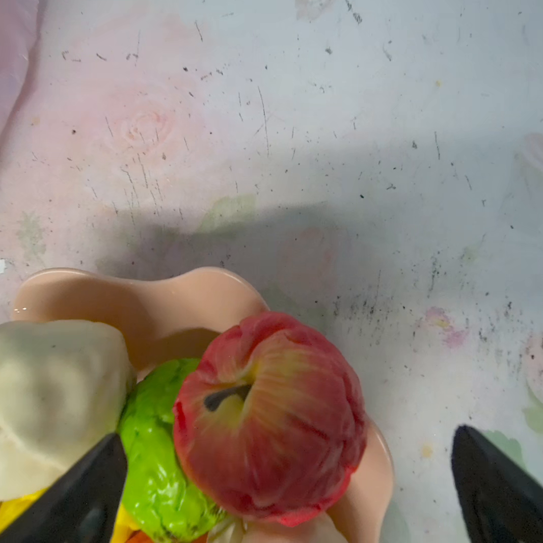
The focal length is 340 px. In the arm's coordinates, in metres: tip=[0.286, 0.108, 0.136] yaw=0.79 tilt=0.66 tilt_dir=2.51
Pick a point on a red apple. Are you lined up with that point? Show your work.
Red apple: at (270, 417)
Spot straight below the gripper: (284, 438)
Error right in the image ≈ -0.004 m
Error up in the image ≈ 0.005 m
Image right, in the arm's axes = (cos(yaw), sin(yaw)) = (cos(0.79), sin(0.79)) = (0.704, 0.710)
Image up, in the arm's axes = (-sin(yaw), cos(yaw)) = (-0.710, 0.704)
Move = error right × image right + error up × image up = -0.004 × (0.704, 0.710) + 0.005 × (-0.710, 0.704) = (-0.006, 0.001) m
Goal = tip + move = (0.286, 0.108) + (-0.006, 0.001) = (0.280, 0.109) m
Length of the move = √((-0.006)² + 0.001²) = 0.006 m
Lined up (within 0.02 m)? 0.006 < 0.02, so yes
